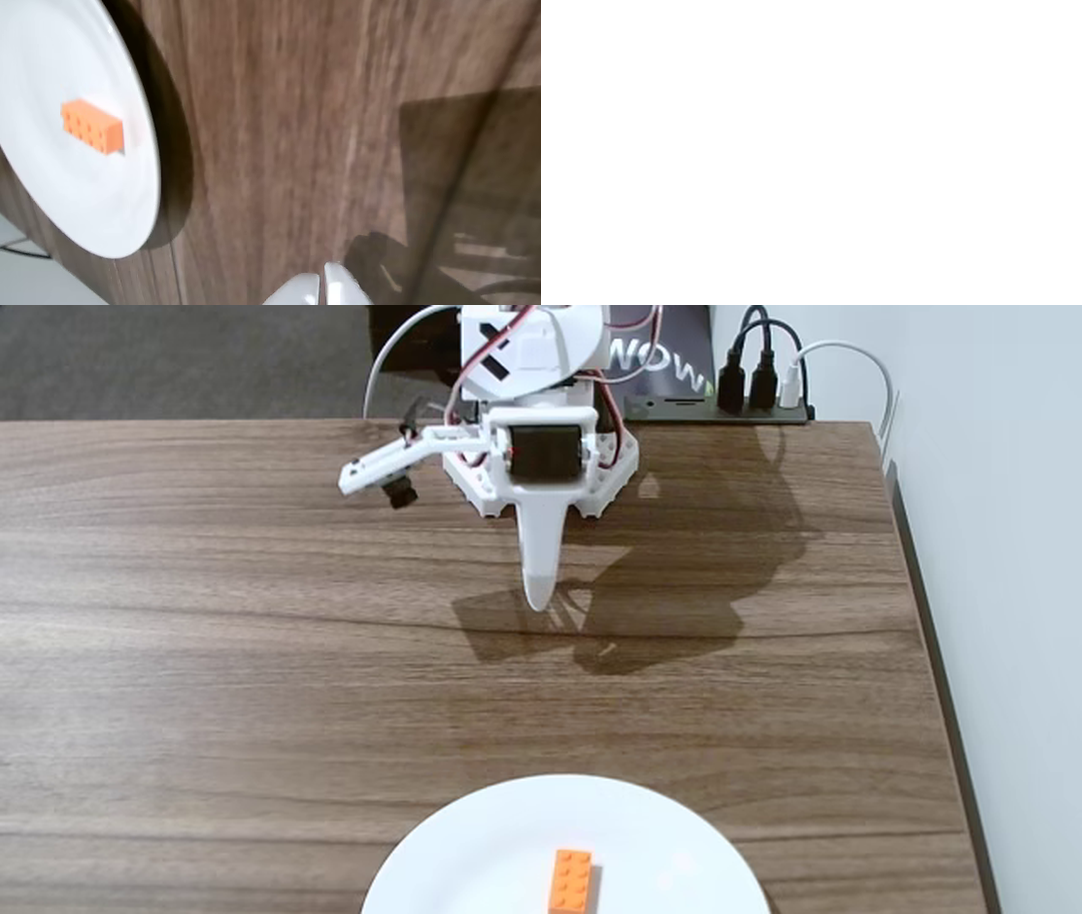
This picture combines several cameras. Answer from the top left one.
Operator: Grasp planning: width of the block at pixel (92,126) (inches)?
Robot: 0.8 in
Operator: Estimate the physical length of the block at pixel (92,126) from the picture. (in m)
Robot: 0.038 m
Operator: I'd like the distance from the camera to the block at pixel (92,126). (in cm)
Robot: 17.8 cm
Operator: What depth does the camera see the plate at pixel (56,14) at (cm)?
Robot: 18.7 cm
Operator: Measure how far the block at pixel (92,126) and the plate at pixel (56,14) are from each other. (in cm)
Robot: 6.8 cm
